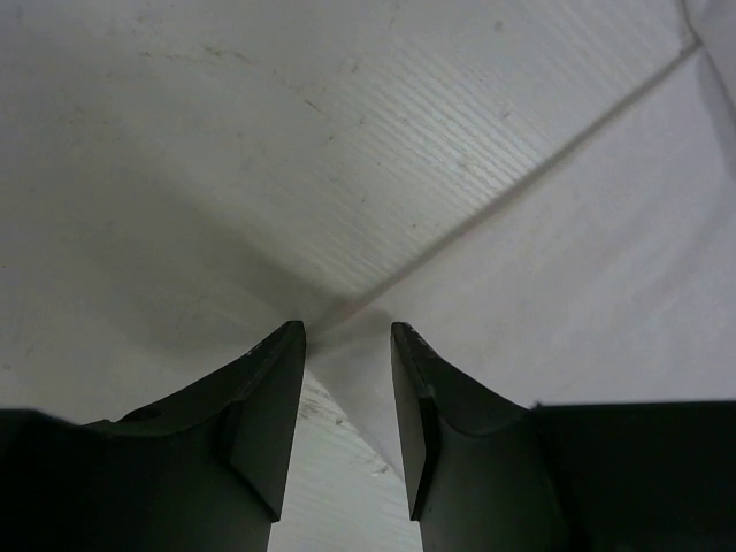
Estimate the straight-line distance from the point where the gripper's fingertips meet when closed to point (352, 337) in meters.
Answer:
0.01

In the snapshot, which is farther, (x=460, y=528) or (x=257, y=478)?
(x=257, y=478)

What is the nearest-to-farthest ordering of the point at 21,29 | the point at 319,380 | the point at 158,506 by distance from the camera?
1. the point at 158,506
2. the point at 21,29
3. the point at 319,380

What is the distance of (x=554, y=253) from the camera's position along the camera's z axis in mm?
165

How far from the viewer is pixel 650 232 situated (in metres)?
0.17

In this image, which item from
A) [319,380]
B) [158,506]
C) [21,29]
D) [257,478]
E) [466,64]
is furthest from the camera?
[319,380]

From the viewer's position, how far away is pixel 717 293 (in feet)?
0.62

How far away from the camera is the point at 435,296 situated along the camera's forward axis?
0.528 feet

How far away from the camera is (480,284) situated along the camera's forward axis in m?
0.16

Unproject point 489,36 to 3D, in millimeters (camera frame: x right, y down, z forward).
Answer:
(40, -75, 136)

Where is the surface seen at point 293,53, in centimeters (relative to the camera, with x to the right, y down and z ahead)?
(-1.9, -6.5, 12.6)

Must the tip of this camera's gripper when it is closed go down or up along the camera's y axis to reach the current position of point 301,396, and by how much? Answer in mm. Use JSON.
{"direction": "down", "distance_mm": 25}

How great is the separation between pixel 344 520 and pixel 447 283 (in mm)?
110

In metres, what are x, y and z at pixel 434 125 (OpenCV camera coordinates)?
(0.024, -0.049, 0.141)

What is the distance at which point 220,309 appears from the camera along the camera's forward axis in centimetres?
14.6

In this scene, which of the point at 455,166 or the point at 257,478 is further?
the point at 455,166

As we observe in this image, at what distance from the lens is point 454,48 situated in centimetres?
13.5

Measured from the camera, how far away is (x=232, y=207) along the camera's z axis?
0.448ft

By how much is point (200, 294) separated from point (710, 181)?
0.19 m

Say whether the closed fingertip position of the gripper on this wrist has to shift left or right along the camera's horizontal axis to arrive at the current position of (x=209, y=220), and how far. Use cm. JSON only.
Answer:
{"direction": "left", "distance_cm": 4.1}

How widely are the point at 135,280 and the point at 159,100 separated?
2.11 inches

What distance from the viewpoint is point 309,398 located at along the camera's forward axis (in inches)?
6.46

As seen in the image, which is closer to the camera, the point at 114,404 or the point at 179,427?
the point at 179,427

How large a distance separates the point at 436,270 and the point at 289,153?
0.209ft

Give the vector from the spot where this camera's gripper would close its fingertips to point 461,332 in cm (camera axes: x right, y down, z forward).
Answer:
(4.3, 0.2, 1.9)

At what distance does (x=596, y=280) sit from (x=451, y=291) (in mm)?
60

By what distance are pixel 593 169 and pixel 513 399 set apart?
0.09m
